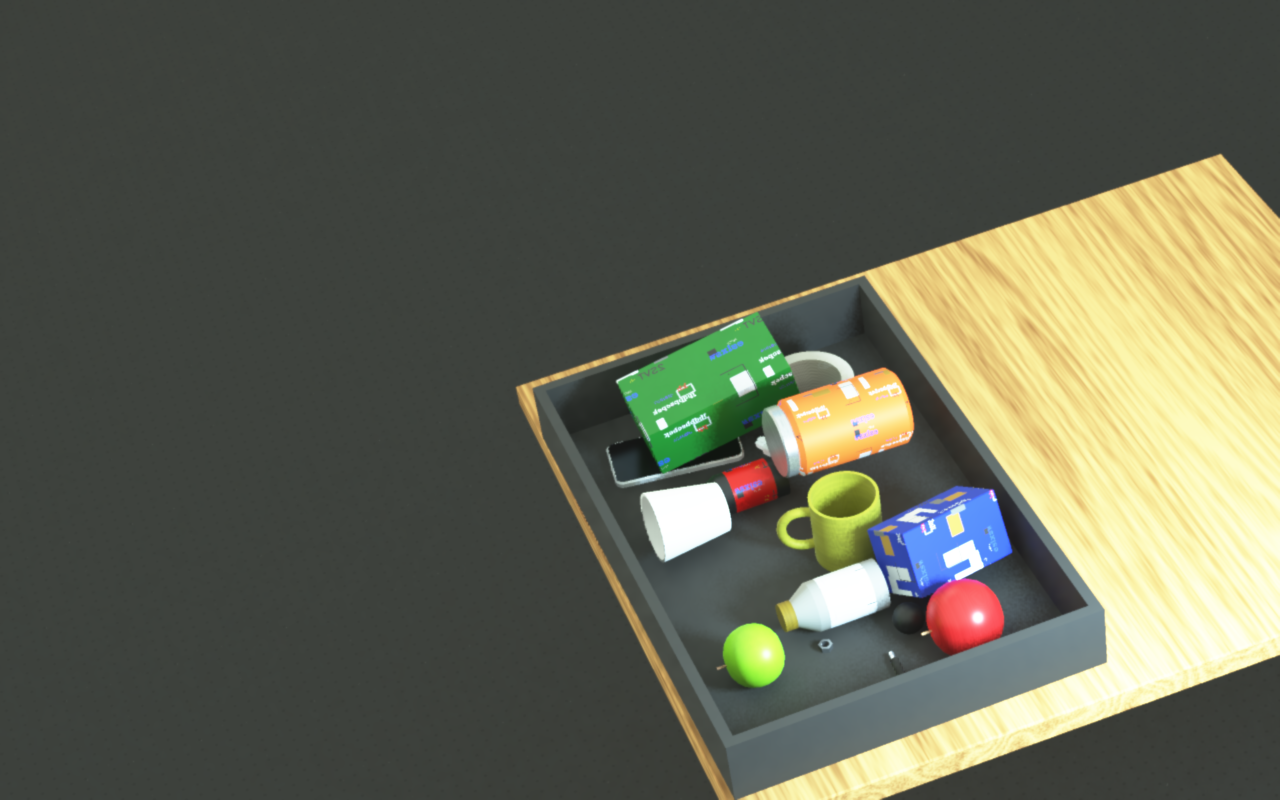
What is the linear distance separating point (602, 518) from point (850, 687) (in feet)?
1.07

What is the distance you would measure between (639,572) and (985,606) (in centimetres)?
35.8

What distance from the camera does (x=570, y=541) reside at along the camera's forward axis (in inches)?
167.93

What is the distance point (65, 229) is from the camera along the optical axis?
5033mm

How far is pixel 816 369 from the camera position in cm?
328.4

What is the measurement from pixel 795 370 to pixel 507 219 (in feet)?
5.46

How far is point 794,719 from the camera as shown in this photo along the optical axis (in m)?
2.84

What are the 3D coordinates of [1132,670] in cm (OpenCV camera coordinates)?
(48.8, 26.8, 292.5)

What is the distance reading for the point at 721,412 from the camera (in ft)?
10.42

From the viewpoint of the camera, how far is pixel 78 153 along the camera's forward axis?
520.3 centimetres

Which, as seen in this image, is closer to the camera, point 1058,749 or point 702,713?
point 702,713

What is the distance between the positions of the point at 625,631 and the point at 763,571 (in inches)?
40.61

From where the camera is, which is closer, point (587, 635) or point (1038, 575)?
point (1038, 575)

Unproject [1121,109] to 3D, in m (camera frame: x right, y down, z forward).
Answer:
(0.794, -0.479, 4.871)

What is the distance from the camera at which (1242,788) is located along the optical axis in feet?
12.28

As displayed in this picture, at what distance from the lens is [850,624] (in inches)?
119.03

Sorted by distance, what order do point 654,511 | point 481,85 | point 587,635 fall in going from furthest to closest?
point 481,85, point 587,635, point 654,511

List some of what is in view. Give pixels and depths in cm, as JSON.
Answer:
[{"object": "jar", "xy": [838, 423], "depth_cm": 308.6}, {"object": "box", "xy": [708, 392], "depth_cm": 317.6}]
